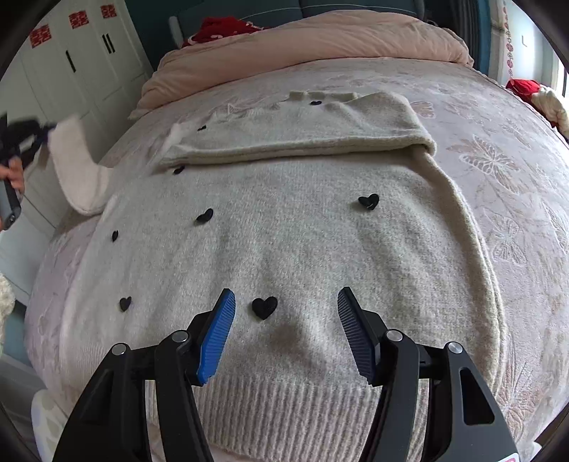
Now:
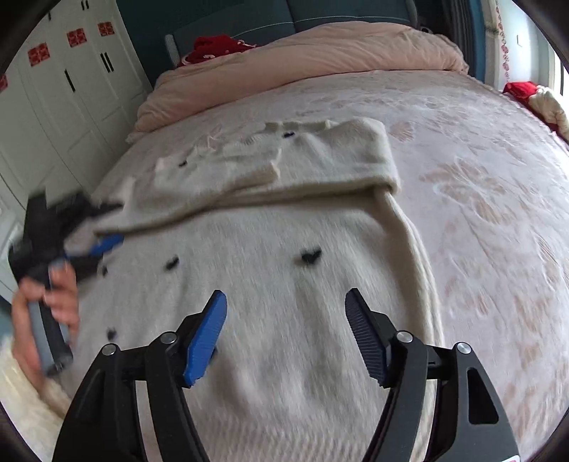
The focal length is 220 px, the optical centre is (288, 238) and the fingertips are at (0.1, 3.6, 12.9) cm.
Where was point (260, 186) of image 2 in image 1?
[301, 140]
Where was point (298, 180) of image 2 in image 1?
[340, 136]
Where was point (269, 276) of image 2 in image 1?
[327, 222]
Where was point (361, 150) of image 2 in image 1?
[394, 117]
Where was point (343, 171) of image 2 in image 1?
[382, 133]
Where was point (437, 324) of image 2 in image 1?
[489, 264]
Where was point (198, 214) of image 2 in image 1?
[231, 169]
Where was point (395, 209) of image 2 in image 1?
[436, 167]
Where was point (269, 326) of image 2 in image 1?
[336, 270]
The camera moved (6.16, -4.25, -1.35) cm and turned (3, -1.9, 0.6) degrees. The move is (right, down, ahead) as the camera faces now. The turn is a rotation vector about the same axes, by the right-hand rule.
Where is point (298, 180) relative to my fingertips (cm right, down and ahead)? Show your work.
In image 1: (340, 136)
Lens distortion: too large to triangulate
Estimated depth ≈ 27.1 cm
Right of the camera ≈ 1.2 cm
Down from the camera ≈ -7.4 cm
Offset = (right, down, depth) - fingertips = (1.2, -7.4, 27.1) - (0.1, 3.6, 12.9) = (1.1, -11.0, 14.2) cm
Would the fingertips close on that exact spot? no
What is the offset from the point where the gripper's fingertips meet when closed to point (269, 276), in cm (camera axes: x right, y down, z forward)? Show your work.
In image 1: (327, 222)
Lens distortion: small
Without the rotation = (327, 222) rotated by (-3, 1.9, -0.6) degrees = (334, 233)
Shift in x = 334 - 269 = 65 px
Pixels from centre = 334 - 288 = 46 px
Depth = (focal length × move right - pixels from centre × move ahead) / shift = (220 × 6.16 - 46 × (-1.35)) / 65 = (1355.2 - (-62.1)) / 65 = 1417.3 / 65 = 21.8 cm
Right of the camera = (x - centre x) × depth / focal length = (269 - 288) × 21.8 / 220 = -1.9 cm
Down from the camera = (y - centre y) × depth / focal length = (276 - 238) × 21.8 / 220 = 3.8 cm
Offset = (right, down, depth) - fingertips = (-1.9, 3.8, 21.8) - (0.1, 3.6, 12.9) = (-2.0, 0.2, 8.9) cm
Would the fingertips close on that exact spot? no
